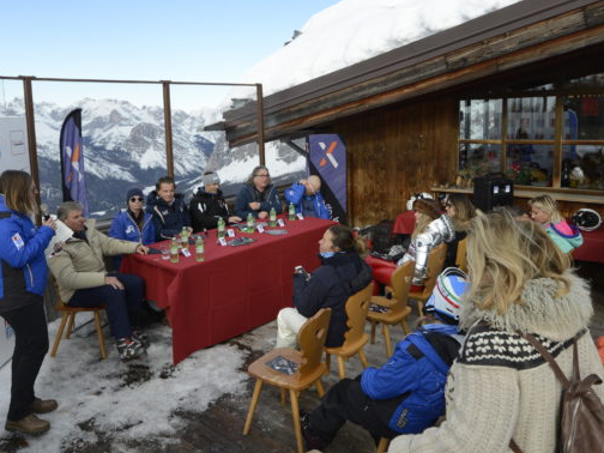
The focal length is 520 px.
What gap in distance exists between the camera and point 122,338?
15.2 feet

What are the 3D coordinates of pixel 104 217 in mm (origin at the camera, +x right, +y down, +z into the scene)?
(-2298, -119, 6072)

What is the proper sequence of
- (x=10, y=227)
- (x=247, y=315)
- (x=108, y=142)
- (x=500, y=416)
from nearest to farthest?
(x=500, y=416) → (x=10, y=227) → (x=247, y=315) → (x=108, y=142)

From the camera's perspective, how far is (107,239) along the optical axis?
4853 millimetres

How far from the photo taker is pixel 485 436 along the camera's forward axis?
146 cm

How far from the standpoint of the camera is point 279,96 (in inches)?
326

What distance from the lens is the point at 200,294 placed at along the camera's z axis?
4.58 m

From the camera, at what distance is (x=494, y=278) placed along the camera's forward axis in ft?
5.16

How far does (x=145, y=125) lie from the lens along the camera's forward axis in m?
6.70

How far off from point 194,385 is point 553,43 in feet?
15.4

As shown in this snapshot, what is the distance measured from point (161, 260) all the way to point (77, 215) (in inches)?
32.3

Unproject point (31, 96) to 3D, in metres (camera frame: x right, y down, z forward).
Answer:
(-2.65, -1.28, 4.99)

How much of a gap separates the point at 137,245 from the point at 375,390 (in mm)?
3030

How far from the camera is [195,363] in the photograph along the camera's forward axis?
4.52 meters

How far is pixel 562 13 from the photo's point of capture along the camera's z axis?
16.6ft

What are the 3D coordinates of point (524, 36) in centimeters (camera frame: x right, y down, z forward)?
(230, -197, 530)

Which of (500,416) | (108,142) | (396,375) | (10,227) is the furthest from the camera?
(108,142)

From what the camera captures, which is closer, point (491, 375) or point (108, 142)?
point (491, 375)

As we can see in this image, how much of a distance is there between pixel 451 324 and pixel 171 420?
2125mm

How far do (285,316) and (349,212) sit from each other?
17.2ft

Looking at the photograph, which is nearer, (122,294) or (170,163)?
(122,294)

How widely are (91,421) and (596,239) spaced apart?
5.24m

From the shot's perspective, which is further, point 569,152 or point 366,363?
point 569,152
